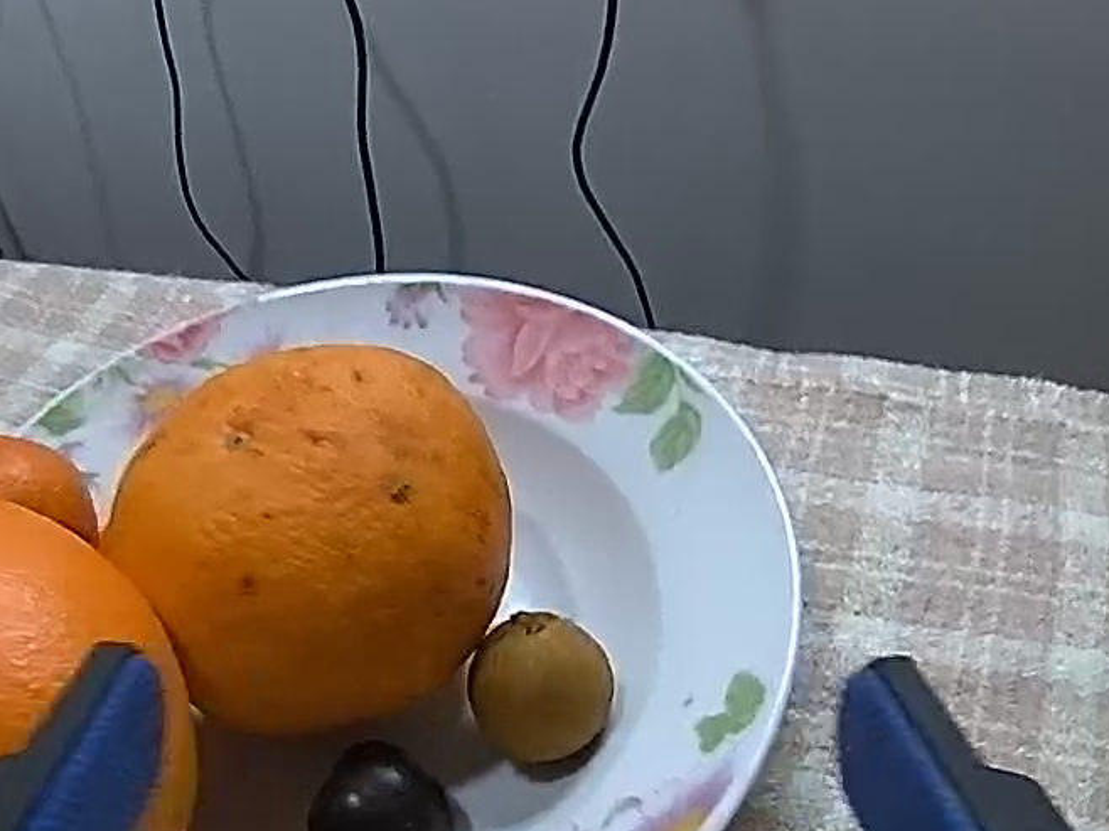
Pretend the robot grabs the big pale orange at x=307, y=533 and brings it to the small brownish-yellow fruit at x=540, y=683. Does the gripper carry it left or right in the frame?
right
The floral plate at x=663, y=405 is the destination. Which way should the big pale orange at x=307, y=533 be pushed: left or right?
right
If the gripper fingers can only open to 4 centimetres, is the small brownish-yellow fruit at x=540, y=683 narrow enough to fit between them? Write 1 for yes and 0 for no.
1
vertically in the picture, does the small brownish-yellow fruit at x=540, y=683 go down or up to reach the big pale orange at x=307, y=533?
up
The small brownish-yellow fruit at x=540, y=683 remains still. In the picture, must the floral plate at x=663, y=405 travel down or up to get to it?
down
